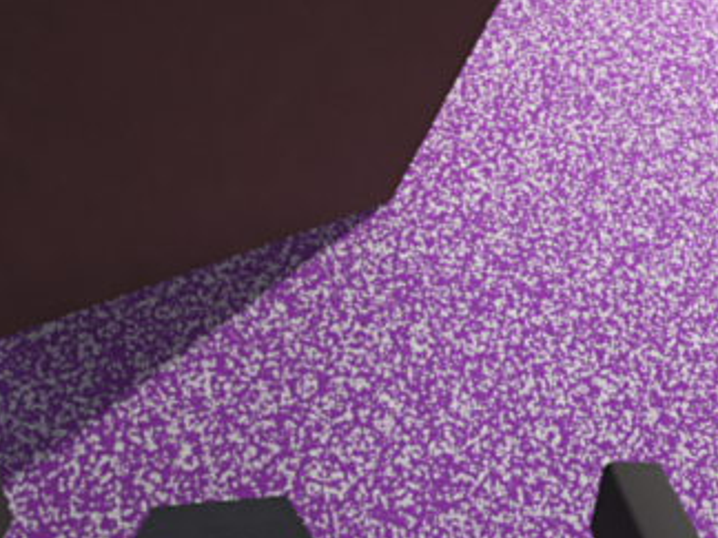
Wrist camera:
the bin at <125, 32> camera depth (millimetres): 81
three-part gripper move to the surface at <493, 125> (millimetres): right by 47, up by 27, forward by 109
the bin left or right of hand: left
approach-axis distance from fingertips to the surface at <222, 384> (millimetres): 38
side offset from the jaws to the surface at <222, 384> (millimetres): left by 19
